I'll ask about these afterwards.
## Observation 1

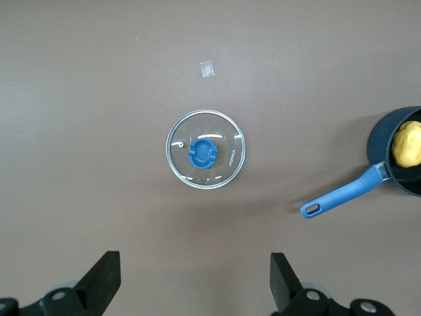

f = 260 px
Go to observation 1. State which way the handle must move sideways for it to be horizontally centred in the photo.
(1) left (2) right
1
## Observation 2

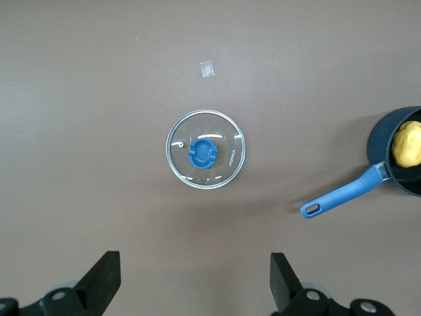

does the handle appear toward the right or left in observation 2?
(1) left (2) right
2
